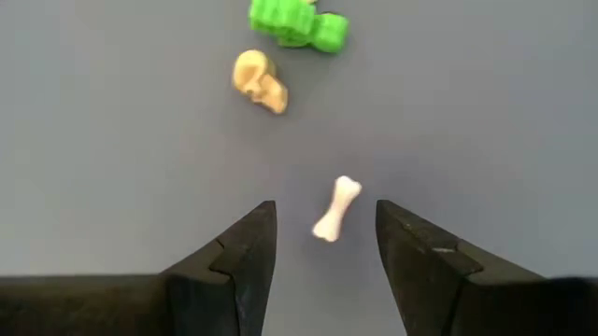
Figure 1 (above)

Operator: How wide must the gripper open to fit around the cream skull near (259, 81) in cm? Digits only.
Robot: 1.5
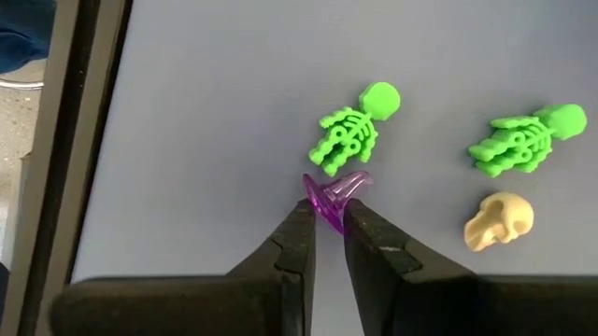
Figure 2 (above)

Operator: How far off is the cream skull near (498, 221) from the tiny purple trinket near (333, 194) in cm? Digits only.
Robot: 5.8
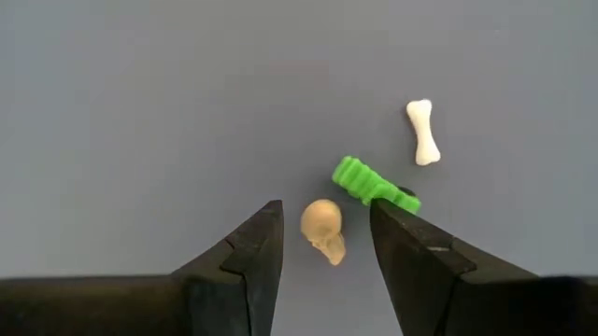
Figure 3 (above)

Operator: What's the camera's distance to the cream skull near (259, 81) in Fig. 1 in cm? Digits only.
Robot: 10.8
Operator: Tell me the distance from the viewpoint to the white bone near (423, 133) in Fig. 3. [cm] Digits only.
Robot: 12.0
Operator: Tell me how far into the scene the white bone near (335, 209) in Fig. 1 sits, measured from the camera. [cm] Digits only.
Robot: 11.6
